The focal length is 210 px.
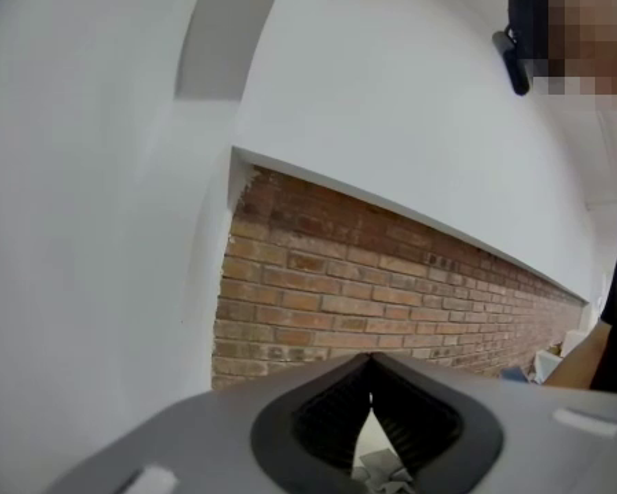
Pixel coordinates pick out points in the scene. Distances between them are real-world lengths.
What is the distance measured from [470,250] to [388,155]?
65.3 cm

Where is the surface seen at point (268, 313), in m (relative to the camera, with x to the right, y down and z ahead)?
(-0.121, 0.193, 0.604)

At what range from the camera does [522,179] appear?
69.6cm

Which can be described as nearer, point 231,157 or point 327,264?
point 231,157

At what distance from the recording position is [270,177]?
609 millimetres

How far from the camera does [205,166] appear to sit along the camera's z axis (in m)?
0.388

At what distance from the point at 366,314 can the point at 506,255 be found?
75.0 centimetres

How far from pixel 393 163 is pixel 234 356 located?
28.42 inches

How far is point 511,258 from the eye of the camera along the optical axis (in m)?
0.698

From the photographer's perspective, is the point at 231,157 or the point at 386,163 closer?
the point at 231,157

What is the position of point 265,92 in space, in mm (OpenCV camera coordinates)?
(-117, -368, 450)

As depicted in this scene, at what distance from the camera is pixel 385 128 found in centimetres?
51.7

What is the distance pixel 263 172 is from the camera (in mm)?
605

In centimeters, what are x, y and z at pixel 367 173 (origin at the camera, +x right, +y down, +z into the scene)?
(14.7, -19.3, 50.8)

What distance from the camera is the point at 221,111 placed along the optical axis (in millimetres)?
387

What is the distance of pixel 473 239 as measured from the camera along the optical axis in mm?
621

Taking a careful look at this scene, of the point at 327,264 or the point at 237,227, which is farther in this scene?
the point at 327,264

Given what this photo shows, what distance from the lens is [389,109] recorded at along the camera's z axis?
51.9 centimetres

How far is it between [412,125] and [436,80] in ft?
0.948

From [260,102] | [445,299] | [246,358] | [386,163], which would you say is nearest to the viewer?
[260,102]

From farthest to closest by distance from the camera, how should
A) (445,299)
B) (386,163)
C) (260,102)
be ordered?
(445,299) → (386,163) → (260,102)

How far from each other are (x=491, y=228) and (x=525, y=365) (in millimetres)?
1544

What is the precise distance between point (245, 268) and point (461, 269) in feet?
2.866
